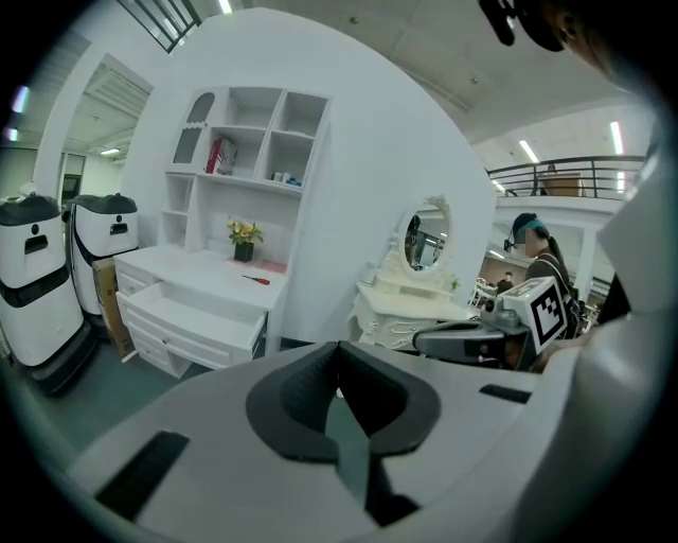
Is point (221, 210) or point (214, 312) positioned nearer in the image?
point (214, 312)

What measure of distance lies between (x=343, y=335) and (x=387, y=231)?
0.998m

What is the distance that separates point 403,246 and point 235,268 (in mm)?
1191

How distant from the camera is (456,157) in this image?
1.130m

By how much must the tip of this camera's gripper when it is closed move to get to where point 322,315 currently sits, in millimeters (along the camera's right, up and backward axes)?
(-137, -358, -1221)

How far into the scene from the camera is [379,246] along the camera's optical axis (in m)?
1.247

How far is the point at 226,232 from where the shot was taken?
1.052 m

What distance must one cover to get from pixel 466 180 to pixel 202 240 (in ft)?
7.784

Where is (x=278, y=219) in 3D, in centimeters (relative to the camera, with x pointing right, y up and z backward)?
(-42.9, 35.0, -108.6)

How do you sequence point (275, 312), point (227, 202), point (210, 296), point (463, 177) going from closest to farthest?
1. point (210, 296)
2. point (275, 312)
3. point (227, 202)
4. point (463, 177)

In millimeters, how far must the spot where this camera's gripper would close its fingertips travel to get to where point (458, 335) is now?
129

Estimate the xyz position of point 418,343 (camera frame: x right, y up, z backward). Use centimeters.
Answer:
(9.5, -8.9, -16.5)

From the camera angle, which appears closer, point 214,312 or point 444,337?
point 444,337

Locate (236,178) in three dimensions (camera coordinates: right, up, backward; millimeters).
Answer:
(-584, 516, -766)

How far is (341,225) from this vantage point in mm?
1164

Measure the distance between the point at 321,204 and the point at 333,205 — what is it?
85 millimetres

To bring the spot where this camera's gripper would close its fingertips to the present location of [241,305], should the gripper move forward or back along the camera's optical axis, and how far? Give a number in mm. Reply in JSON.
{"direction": "forward", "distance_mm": 475}

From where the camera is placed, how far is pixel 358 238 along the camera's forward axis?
1.206 meters

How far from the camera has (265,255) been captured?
1133 millimetres

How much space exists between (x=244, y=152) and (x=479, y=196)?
220.7 cm

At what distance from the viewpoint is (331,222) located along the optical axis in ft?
3.765

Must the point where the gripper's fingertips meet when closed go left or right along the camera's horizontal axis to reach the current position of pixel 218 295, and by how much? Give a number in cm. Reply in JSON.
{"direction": "left", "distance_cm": 49.3}

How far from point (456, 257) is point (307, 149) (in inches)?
63.35

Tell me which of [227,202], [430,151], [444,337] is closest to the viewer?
[444,337]

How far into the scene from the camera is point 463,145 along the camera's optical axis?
110.9 cm

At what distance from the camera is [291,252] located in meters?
0.922

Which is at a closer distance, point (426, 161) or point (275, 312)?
point (275, 312)
